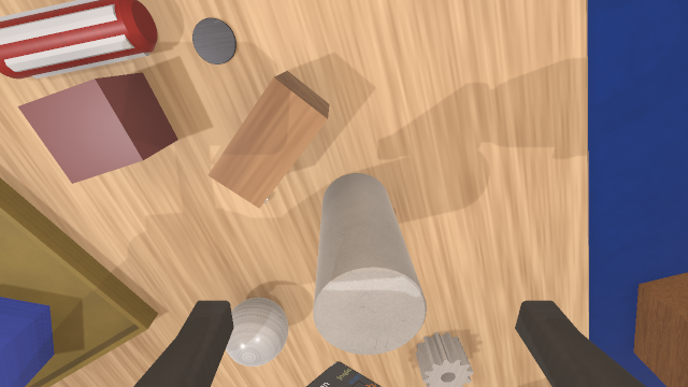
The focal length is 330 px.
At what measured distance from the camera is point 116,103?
0.455 ft

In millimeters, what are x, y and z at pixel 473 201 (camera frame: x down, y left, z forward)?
(5, -77, 196)

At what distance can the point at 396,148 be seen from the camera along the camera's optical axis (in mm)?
182

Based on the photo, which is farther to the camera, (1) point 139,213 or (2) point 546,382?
(2) point 546,382

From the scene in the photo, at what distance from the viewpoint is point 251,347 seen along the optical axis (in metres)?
0.187

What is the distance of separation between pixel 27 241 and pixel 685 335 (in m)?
1.681

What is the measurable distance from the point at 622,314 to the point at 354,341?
1.702m

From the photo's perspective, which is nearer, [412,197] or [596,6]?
[412,197]

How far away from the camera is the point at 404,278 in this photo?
0.108 meters

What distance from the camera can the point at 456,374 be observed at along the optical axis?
0.223 m

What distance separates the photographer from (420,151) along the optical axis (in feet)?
0.601

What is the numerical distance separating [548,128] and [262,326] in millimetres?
194

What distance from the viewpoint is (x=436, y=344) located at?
0.231 meters

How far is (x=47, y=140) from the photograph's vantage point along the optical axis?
0.140 meters

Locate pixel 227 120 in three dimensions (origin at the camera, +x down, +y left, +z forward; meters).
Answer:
(-0.038, 0.061, 0.174)

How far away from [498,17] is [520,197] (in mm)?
99
